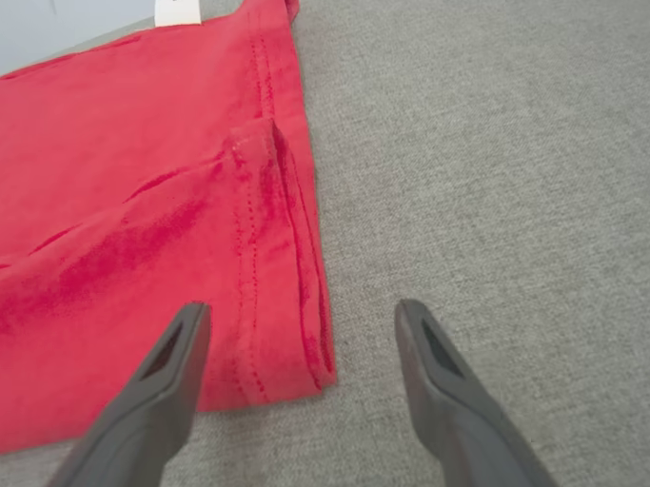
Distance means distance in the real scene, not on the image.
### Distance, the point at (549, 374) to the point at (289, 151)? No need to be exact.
Around 4 in.

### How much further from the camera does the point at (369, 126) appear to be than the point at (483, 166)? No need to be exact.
I'd say 1 in.

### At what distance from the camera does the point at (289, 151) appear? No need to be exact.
That's 7 in.

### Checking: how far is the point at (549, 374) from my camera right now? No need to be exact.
4 in.

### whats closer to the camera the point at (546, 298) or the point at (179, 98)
Pretty sure it's the point at (546, 298).

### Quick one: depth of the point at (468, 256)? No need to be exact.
I'd say 5 in.

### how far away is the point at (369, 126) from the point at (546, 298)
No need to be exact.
The distance is about 4 in.

